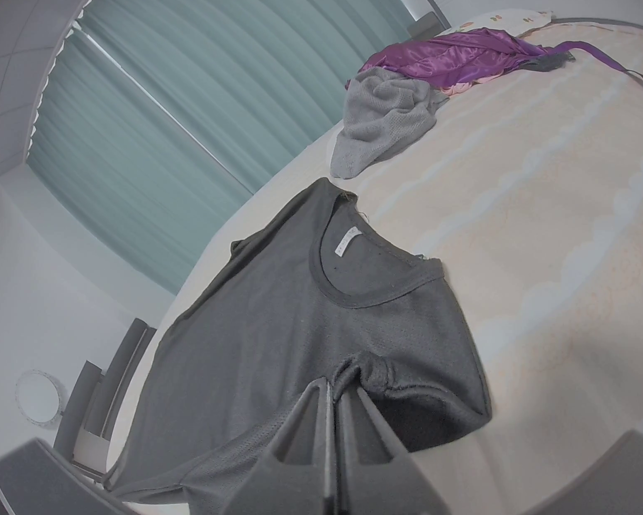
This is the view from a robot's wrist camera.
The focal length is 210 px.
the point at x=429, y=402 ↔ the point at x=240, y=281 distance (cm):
31.8
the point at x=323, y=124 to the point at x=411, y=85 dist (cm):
132.1
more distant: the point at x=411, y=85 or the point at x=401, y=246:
point at x=411, y=85
